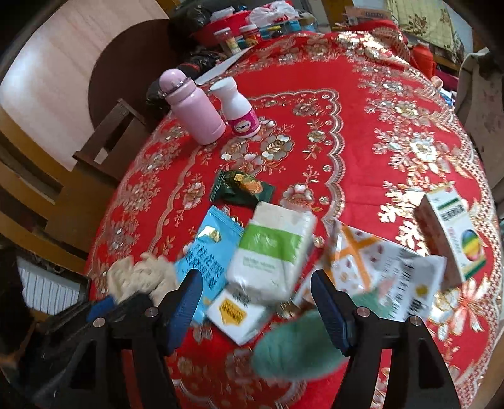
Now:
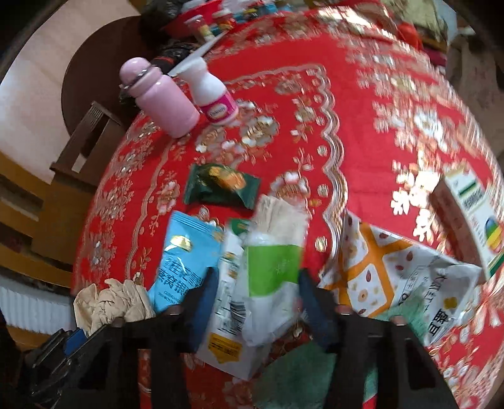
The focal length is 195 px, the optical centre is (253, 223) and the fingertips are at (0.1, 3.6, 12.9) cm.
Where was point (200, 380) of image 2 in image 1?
[205, 350]
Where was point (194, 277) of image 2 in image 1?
[215, 265]
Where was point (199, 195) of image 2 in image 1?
[223, 196]
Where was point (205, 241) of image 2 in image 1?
[229, 234]
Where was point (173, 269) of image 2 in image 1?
[200, 254]
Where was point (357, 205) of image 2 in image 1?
[350, 213]
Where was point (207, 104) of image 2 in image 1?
[234, 119]
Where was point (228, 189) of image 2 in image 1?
[248, 193]
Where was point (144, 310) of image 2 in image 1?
[174, 283]
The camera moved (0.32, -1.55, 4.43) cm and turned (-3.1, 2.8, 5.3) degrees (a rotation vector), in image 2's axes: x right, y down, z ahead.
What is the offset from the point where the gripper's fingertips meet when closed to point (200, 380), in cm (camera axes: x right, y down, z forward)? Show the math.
In image 1: (205, 350)
Lens distortion: too large to triangulate
Estimated depth ≈ 14.7 cm
Right of the camera ≈ -5.4 cm
Down from the camera ≈ 16.1 cm
Offset = (right, down, depth) − fingertips = (-5.4, 16.1, 14.7) − (0.1, 3.6, 12.9) = (-5.5, 12.5, 1.8) cm
Would closing now pinch that exact spot? no
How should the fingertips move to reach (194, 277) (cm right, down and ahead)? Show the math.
In image 1: (215, 265)
Lens distortion: too large to triangulate
Estimated depth ≈ 16.2 cm
Right of the camera ≈ -5.2 cm
Down from the camera ≈ 4.8 cm
Offset = (right, down, depth) − fingertips = (-5.2, 4.8, 16.2) − (0.1, 3.6, 12.9) = (-5.3, 1.2, 3.3) cm
Would closing now pinch that exact spot? no
